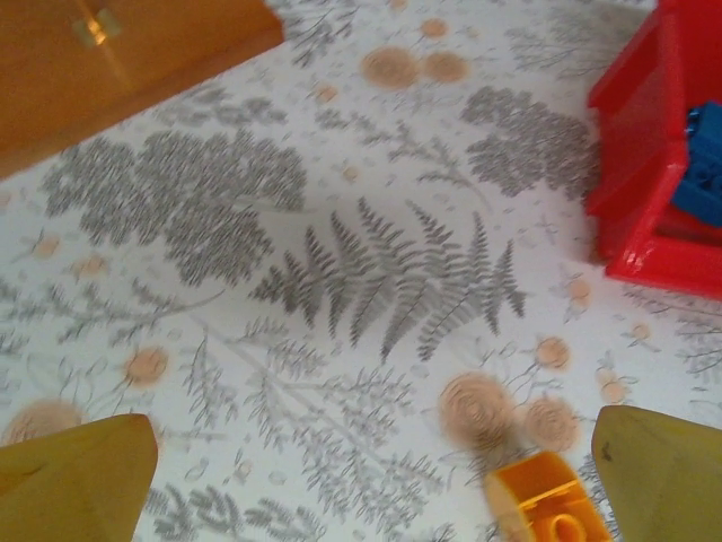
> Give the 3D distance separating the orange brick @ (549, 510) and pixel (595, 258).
about 16 cm
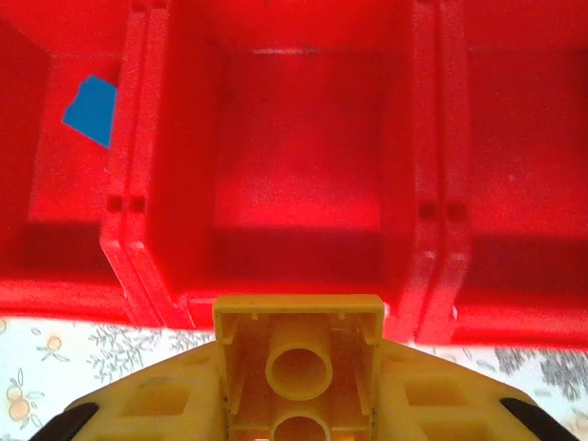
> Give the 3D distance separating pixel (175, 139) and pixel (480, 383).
about 15 cm
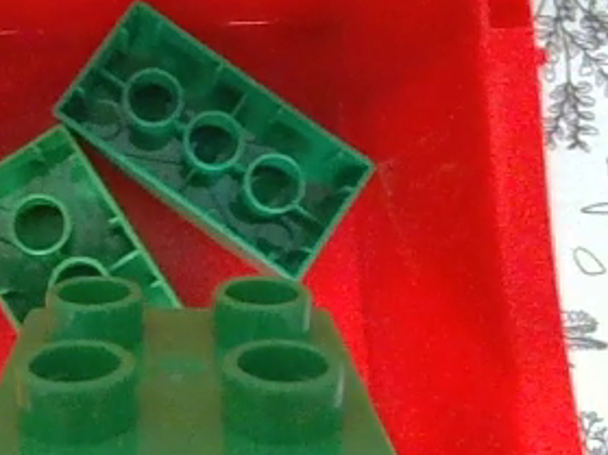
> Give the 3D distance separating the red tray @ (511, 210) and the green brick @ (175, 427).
about 8 cm
